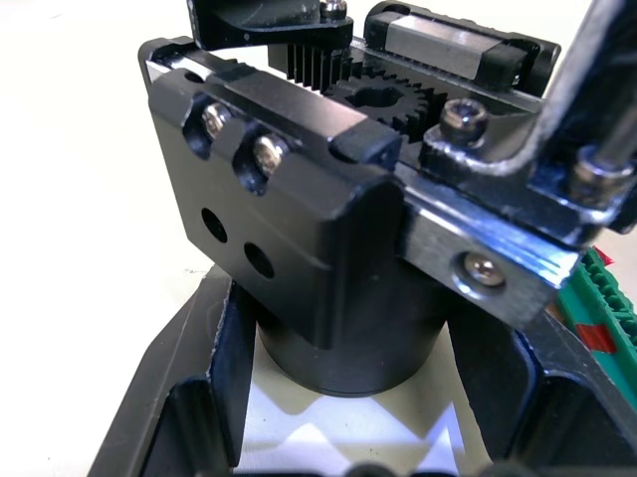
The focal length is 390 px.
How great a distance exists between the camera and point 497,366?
6.8cm

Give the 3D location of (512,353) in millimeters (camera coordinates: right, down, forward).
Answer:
(31, 19, 64)

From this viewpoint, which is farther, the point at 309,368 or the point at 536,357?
the point at 309,368

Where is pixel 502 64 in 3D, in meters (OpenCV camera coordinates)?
(0.029, -0.027, 0.062)

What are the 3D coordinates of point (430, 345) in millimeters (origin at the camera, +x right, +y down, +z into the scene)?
(23, 23, 82)

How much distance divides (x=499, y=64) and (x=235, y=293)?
0.058 metres

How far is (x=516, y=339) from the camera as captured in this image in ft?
0.208

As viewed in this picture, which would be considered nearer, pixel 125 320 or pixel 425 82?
pixel 425 82

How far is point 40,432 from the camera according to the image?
0.267ft

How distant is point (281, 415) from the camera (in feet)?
0.289

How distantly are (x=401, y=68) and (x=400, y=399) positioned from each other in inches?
2.81

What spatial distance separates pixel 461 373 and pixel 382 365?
0.016 metres

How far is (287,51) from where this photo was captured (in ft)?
0.246

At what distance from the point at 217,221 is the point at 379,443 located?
0.198ft

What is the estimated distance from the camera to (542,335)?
0.210 feet

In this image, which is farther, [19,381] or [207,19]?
[19,381]

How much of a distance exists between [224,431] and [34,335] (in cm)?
6.3

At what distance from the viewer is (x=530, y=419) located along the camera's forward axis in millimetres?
63

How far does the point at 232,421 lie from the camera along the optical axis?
0.065 metres

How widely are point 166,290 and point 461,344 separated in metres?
0.074

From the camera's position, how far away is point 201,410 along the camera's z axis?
6.0cm
